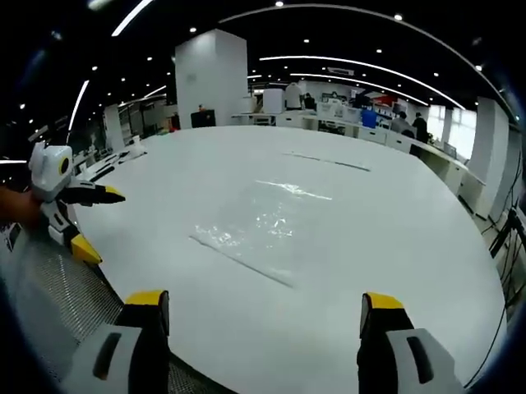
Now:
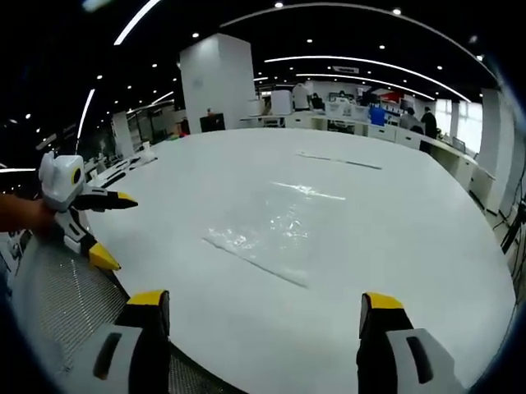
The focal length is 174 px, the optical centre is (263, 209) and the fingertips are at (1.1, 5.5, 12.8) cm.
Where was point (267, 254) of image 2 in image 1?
[252, 253]
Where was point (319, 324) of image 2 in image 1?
[308, 325]
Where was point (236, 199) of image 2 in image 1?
[223, 196]
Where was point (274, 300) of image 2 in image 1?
[261, 299]
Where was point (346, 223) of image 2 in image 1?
[333, 223]
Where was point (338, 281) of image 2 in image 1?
[325, 282]
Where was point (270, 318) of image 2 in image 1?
[257, 317]
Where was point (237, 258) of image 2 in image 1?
[222, 256]
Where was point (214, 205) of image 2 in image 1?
[201, 202]
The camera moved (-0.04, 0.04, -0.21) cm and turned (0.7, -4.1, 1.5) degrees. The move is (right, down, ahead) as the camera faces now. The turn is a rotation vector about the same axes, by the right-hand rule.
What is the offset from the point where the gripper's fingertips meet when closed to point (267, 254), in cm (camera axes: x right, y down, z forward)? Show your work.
Same point in image 1: (252, 253)
Lens distortion: small
Corrected for the turn = (252, 253) rotated by (-0.7, 4.1, -1.5) degrees = (266, 255)
Shift in x = 266 - 267 = -1 px, too small to triangulate
Depth ≈ 22.3 cm
Right of the camera = (x - centre x) * depth / focal length = (267 - 263) * 22.3 / 174 = 0.5 cm
Down from the camera = (y - centre y) * depth / focal length = (254 - 209) * 22.3 / 174 = 5.8 cm
Offset = (right, down, depth) - fingertips = (0.5, 5.8, 22.3) - (1.1, 5.5, 12.8) = (-0.6, 0.3, 9.5) cm
Between the fingers? no
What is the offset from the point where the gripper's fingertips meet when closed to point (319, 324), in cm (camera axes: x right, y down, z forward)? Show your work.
Same point in image 1: (308, 325)
Lens distortion: too large to triangulate
Depth ≈ 13.8 cm
Right of the camera ≈ 5.5 cm
Down from the camera ≈ 11.3 cm
Offset = (right, down, depth) - fingertips = (5.5, 11.3, 13.8) - (1.1, 5.5, 12.8) = (4.4, 5.8, 1.0) cm
Between the fingers? no
